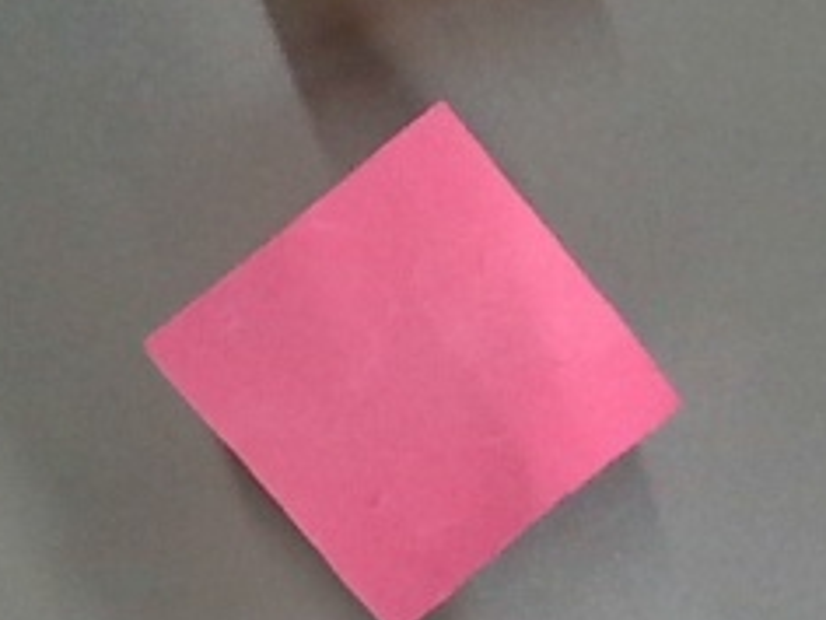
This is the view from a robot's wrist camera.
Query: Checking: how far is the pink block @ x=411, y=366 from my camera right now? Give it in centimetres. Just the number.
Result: 21.0
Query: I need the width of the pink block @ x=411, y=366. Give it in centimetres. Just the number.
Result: 5.9
